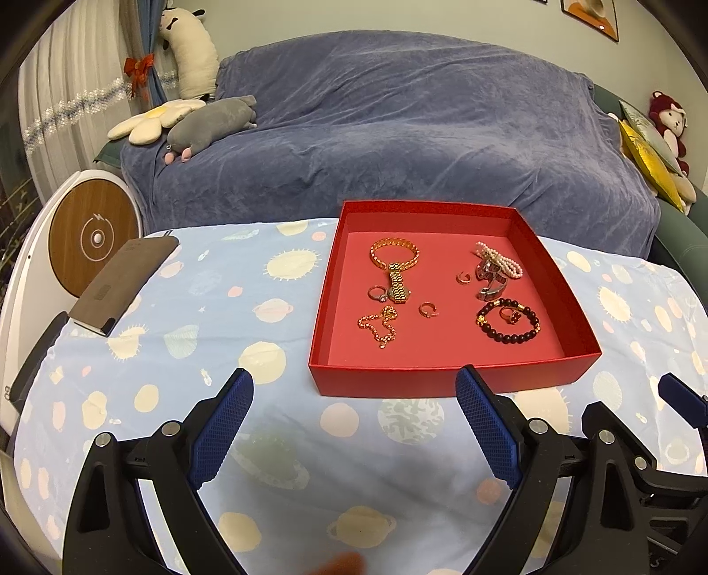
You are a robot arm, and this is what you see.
Q: Which one is closer up, point 369,472 or point 197,396?
A) point 197,396
B) point 369,472
A: B
Q: how much deeper in the frame is point 305,276 than point 478,349
A) 8.2 centimeters
B) 11.9 centimeters
A: A
Q: Tell me if point 345,381 is farther away than point 248,202.
A) Yes
B) No
A: B
Q: What's the depth to point 569,312?
A) 20.7 centimeters
B) 45.4 centimeters
C) 9.5 centimeters
D) 4.3 centimeters
A: A
